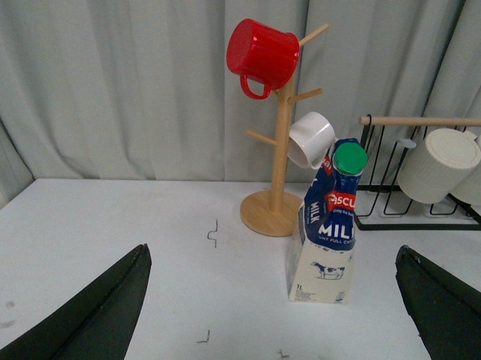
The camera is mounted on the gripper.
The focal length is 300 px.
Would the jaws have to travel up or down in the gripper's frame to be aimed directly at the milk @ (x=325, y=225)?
Move the gripper down.
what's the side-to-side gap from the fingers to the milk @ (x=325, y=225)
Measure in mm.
78 mm to the right, more or less.
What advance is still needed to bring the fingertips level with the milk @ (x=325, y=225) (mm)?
Still 166 mm.
